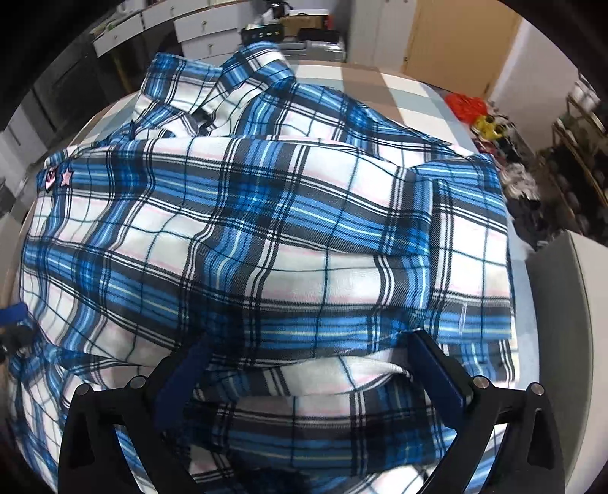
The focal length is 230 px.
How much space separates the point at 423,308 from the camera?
10.5 cm

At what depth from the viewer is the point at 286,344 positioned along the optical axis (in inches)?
3.96

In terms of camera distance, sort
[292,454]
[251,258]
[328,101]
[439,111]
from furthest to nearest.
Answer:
[439,111]
[328,101]
[251,258]
[292,454]

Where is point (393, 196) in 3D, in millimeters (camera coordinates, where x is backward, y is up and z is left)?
(-122, 37, -46)

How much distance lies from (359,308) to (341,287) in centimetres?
1.3

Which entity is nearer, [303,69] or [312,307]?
[312,307]

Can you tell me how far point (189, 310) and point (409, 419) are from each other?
12.0 centimetres

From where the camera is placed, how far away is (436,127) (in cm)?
19.6

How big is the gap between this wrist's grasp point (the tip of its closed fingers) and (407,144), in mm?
158

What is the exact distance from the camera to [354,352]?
0.323ft

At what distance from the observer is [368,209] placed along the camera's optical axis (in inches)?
4.83

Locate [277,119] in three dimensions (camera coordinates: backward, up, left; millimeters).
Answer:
(-146, 103, 25)

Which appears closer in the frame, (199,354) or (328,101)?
(199,354)

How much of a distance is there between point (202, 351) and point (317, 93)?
0.190 meters

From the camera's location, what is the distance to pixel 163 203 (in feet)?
0.419

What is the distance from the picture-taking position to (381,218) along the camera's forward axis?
122 millimetres

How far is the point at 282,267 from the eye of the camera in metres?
0.114

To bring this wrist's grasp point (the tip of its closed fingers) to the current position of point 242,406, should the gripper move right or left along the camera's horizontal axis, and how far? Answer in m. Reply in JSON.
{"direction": "left", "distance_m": 0.033}

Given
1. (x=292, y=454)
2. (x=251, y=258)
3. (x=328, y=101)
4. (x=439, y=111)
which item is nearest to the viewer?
(x=292, y=454)

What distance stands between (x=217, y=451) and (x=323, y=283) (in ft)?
0.324

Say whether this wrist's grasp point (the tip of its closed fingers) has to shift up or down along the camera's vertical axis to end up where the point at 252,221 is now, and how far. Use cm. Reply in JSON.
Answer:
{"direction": "up", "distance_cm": 5.9}

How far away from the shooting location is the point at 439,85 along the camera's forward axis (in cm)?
112.1

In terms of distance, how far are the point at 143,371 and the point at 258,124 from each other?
174 millimetres

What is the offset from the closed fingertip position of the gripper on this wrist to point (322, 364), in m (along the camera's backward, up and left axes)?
(0.034, -0.007, -0.004)

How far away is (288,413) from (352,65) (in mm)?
411

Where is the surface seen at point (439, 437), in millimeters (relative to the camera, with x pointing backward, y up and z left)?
(-78, -86, -63)

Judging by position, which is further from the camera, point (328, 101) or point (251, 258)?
point (328, 101)
